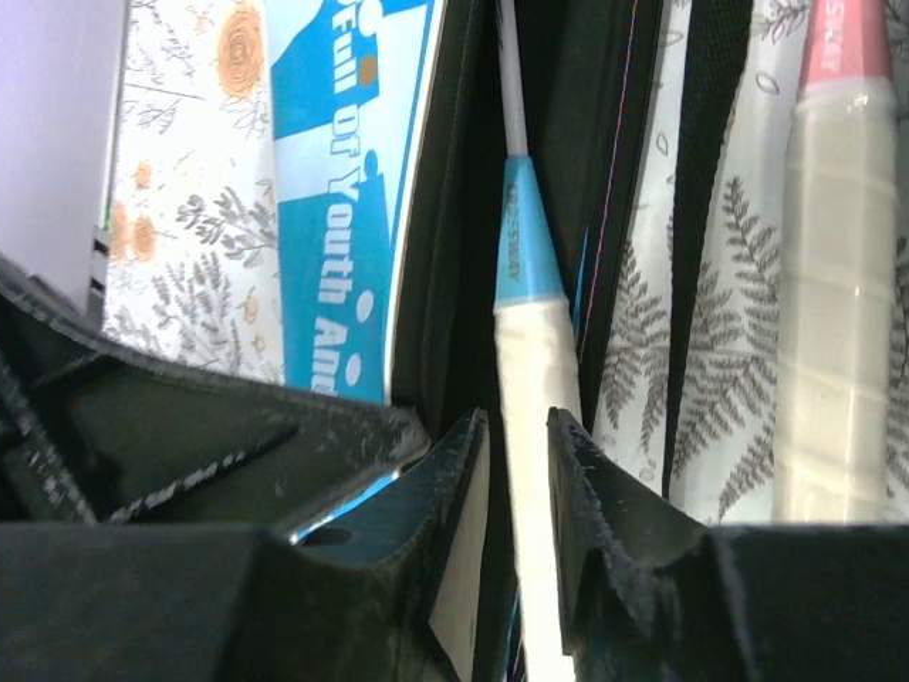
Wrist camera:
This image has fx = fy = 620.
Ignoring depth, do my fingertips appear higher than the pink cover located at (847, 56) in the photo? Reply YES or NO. NO.
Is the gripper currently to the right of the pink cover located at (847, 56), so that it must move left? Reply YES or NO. NO.
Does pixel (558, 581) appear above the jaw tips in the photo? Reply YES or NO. NO.
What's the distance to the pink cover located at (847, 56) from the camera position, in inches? Close to 6 inches.
